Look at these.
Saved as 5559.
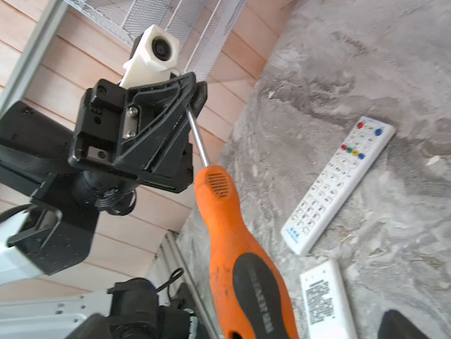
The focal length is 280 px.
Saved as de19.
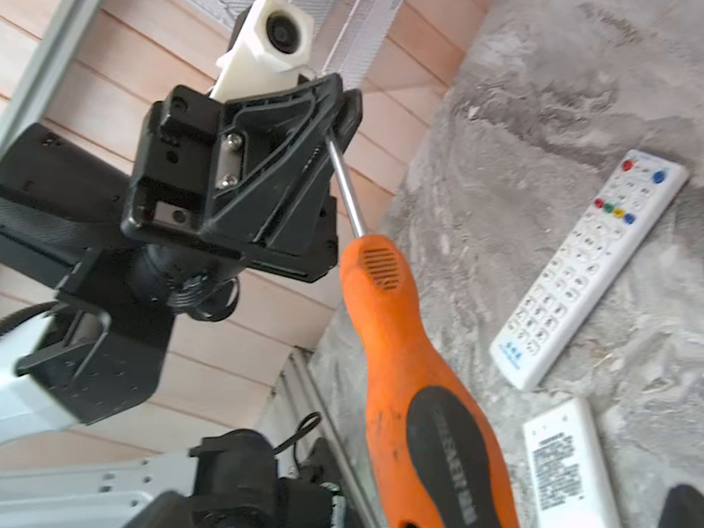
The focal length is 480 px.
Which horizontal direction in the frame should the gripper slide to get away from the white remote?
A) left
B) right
A)
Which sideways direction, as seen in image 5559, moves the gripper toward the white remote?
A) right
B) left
A)
